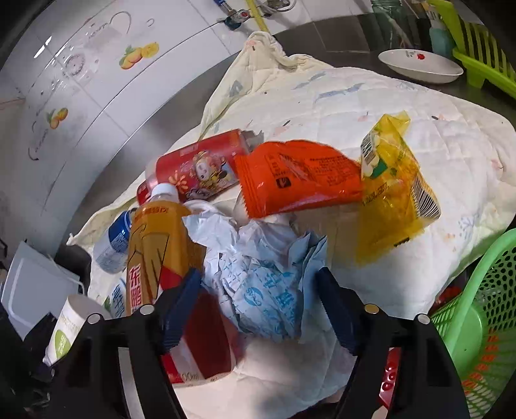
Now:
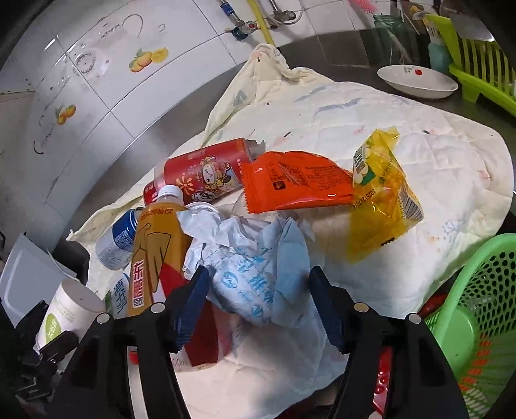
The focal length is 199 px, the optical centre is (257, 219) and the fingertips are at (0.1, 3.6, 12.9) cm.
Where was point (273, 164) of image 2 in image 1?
[273, 157]
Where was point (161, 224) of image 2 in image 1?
[157, 224]
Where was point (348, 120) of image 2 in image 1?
[351, 107]
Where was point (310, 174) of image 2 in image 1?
[316, 167]
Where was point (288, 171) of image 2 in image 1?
[291, 164]
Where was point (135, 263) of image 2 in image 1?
[132, 268]
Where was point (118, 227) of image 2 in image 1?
[113, 230]
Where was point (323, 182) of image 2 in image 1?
[332, 176]
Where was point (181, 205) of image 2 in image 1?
[177, 203]
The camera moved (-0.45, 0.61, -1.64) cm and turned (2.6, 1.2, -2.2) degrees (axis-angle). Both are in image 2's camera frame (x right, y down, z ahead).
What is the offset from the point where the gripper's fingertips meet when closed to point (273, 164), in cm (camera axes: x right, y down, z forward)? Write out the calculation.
Same point in image 1: (273, 157)
Lens distortion: small
Corrected for the turn = (273, 157) rotated by (-2.6, -1.2, 2.2) degrees = (271, 167)
Parallax in y = 167 - 164 = 3 px, too small to triangulate
Depth by eye ≈ 14.2 cm
Right of the camera = (x - centre x) × depth / focal length = (273 - 257) × 14.2 / 199 = 1.1 cm
Down from the camera = (y - centre y) × depth / focal length = (164 - 219) × 14.2 / 199 = -3.9 cm
Offset = (right, down, depth) - fingertips = (1.1, -3.9, 14.2) - (0.1, 3.6, 12.9) = (1.0, -7.5, 1.3) cm
Between the fingers? no
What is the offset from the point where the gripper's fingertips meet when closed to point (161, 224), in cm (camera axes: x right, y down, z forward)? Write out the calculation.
Same point in image 1: (157, 224)
Lens distortion: too large to triangulate
Depth by eye ≈ 15.0 cm
Right of the camera ≈ -7.8 cm
Down from the camera ≈ 0.4 cm
Offset = (right, down, depth) - fingertips = (-7.8, 0.4, 15.0) - (0.1, 3.6, 12.9) = (-7.9, -3.2, 2.1) cm
Between the fingers? no
